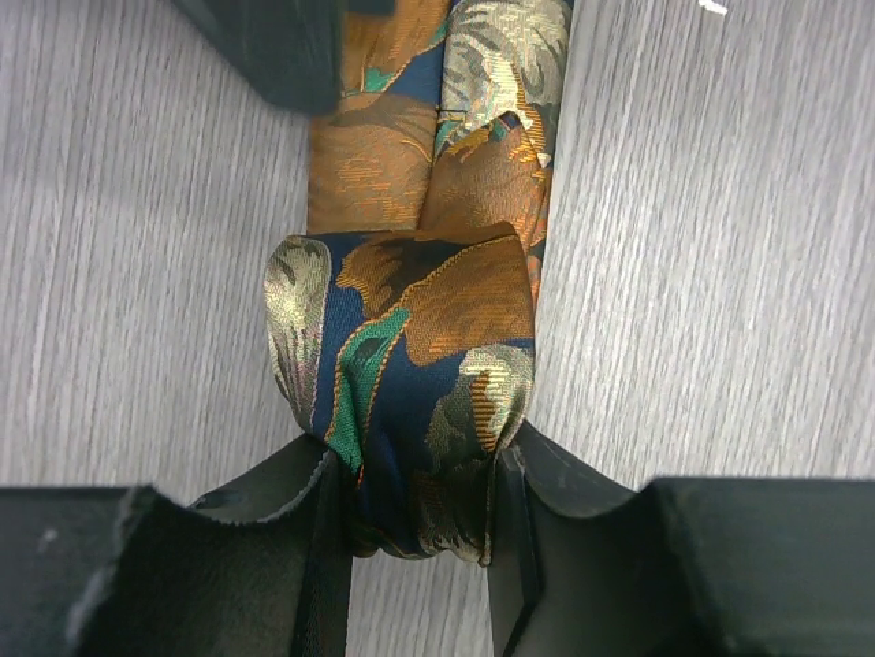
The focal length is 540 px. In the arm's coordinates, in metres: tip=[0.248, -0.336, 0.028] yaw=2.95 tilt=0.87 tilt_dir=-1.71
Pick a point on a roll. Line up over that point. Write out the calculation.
Roll: at (412, 349)
Where the gripper would land: (426, 397)
Offset right in the picture ≈ 0.001 m
Offset up in the picture ≈ 0.015 m
Picture right, in the arm's axes = (cos(yaw), sin(yaw)) = (cos(2.95), sin(2.95)) = (-0.982, 0.190)
Picture up, in the arm's axes = (-sin(yaw), cos(yaw)) = (-0.190, -0.982)
Move = offset right × picture right + offset up × picture up = 0.001 × (-0.982, 0.190) + 0.015 × (-0.190, -0.982) = (-0.004, -0.015) m
Target = tip + move = (0.248, -0.336) + (-0.004, -0.015) = (0.244, -0.351) m
Distance to move = √((-0.004)² + (-0.015)²) = 0.016 m
Lined up to begin with (within 0.02 m)? 0.016 < 0.02, so yes
